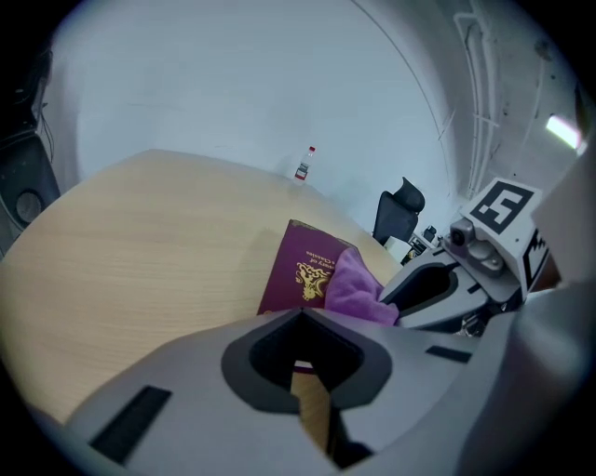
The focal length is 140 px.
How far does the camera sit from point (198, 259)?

Roughly 16.6 cm.

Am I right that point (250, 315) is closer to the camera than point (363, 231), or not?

Yes

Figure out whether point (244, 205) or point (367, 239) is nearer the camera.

Point (244, 205) is the nearer one.

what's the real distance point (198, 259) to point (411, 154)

My estimate is 191.9 cm.

